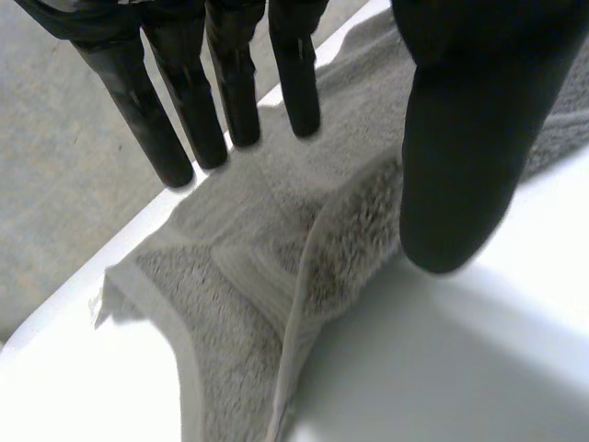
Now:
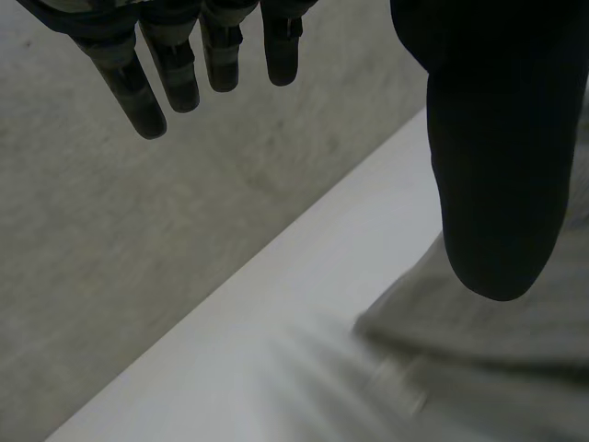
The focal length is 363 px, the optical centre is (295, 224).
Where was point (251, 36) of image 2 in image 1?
out of view
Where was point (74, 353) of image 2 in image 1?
[44, 234]
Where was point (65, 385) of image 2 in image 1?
[42, 265]
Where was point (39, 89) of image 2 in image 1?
out of view
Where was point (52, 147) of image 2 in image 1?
out of view
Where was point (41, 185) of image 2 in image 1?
out of view
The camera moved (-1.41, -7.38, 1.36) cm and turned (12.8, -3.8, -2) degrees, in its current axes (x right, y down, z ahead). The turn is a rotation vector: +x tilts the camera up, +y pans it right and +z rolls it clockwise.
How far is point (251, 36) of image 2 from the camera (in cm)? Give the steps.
Match in image 1: out of view, so can't triangulate
Depth by eye ≈ 68.5 cm
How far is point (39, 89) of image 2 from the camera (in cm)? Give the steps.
Match in image 1: out of view, so can't triangulate
Depth by eye ≈ 55.3 cm
